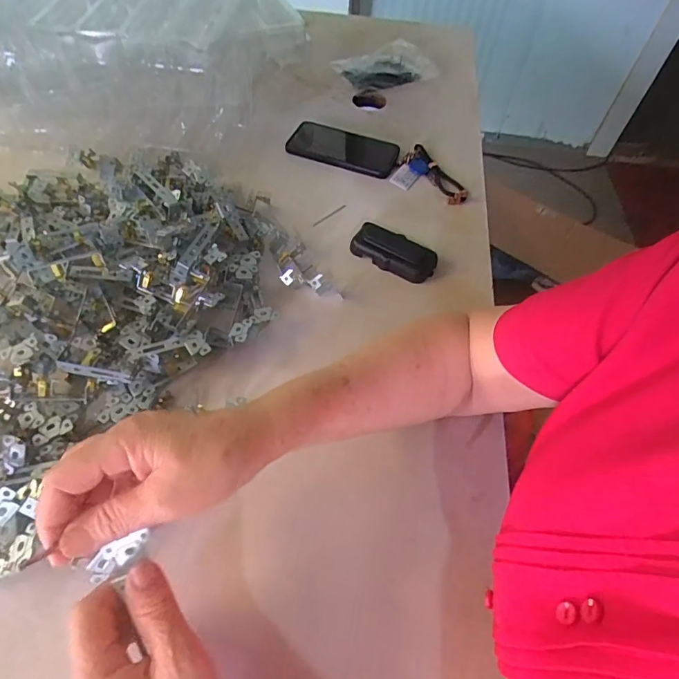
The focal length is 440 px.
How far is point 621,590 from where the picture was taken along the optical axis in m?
0.229

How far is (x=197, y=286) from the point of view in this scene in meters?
0.490

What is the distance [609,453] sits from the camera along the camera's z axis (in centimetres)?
25.1

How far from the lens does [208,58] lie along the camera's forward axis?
546 millimetres

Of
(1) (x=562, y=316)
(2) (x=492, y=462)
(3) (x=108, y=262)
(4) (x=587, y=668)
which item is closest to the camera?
(4) (x=587, y=668)

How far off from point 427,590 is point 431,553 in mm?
29

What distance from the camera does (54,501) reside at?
25.3 centimetres

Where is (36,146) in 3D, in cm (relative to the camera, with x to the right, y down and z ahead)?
(-44.1, -28.1, 64.4)

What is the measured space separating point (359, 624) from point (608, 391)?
25.6 centimetres

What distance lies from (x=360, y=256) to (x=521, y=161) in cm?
214.0

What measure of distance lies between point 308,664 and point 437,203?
563 millimetres

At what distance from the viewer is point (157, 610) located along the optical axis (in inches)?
10.48

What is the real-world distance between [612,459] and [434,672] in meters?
0.219

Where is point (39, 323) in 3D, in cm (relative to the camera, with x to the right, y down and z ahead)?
(-31.6, -1.7, 46.7)

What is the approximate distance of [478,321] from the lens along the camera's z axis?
39.9 centimetres

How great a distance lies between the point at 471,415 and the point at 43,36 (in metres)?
0.643

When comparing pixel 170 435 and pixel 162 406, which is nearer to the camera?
pixel 170 435

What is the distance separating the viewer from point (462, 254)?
581 millimetres

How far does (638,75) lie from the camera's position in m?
1.820

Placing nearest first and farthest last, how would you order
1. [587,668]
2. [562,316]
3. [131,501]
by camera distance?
[587,668] → [131,501] → [562,316]

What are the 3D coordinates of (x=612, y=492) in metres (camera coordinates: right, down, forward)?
(0.149, 0.084, 0.242)

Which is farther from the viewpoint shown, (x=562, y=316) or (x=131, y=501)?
(x=562, y=316)

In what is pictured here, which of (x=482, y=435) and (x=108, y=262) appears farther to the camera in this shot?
(x=108, y=262)
